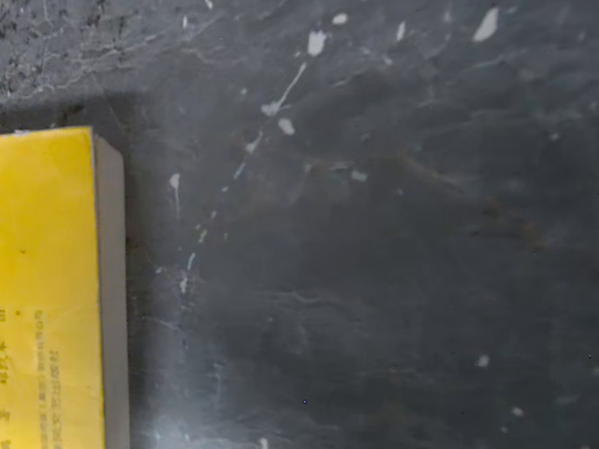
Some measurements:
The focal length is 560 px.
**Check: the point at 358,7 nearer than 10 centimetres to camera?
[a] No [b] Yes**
[a]

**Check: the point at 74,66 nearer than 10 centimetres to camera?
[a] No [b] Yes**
[a]

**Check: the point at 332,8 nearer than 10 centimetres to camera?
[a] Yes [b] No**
[b]

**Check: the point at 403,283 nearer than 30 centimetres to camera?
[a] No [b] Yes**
[b]

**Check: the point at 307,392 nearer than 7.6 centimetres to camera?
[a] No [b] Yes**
[a]

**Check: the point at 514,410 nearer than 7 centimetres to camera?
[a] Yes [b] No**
[b]

